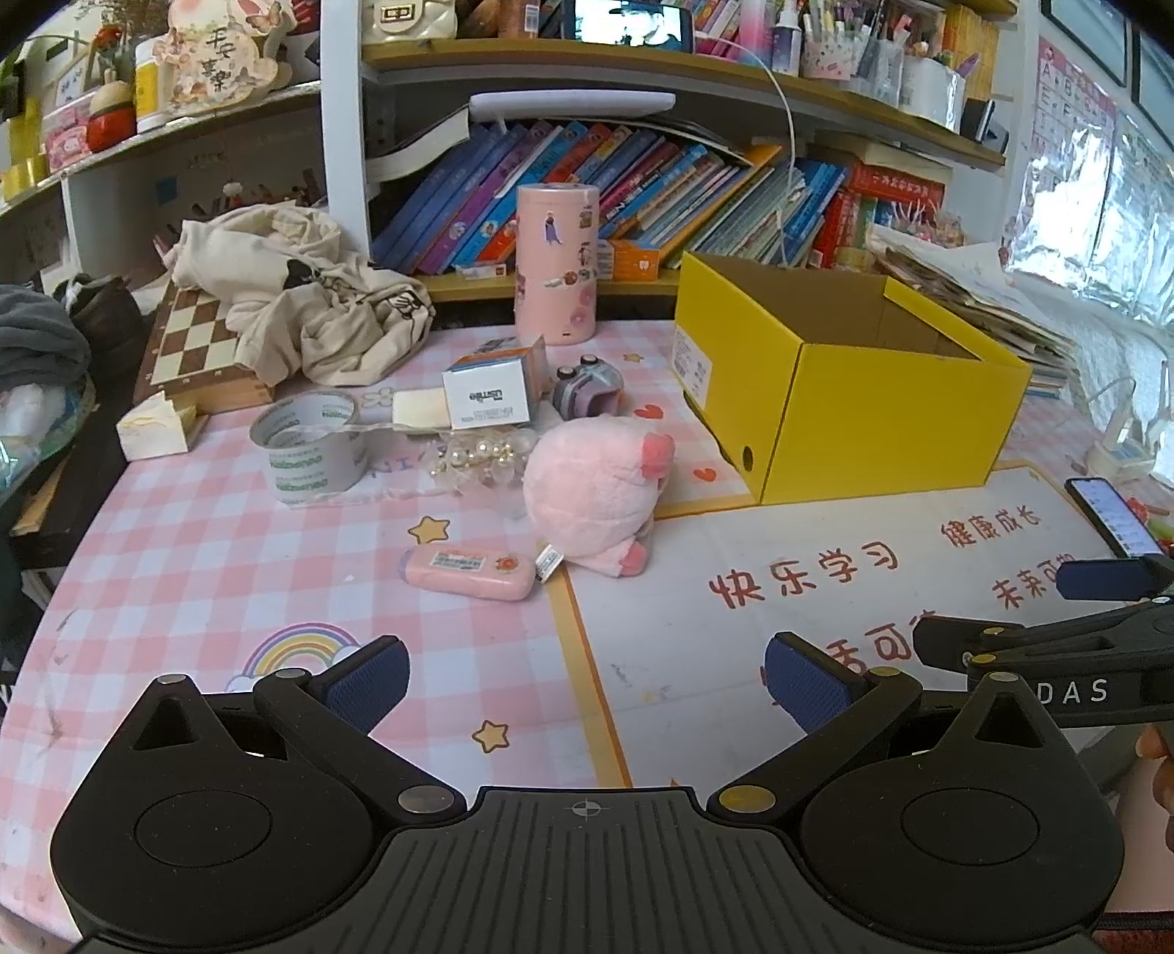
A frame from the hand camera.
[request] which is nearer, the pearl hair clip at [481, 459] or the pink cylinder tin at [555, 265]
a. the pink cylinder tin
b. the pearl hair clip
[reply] b
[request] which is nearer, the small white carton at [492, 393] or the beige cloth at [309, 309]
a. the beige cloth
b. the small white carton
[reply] b
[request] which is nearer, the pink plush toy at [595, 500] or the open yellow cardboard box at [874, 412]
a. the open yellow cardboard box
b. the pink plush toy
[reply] b
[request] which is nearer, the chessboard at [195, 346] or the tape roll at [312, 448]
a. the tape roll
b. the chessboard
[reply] a
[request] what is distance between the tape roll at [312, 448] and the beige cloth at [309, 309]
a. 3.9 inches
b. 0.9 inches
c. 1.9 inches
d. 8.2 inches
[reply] d
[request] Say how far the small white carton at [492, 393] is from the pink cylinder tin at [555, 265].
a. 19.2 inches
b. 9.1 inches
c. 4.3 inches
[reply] b
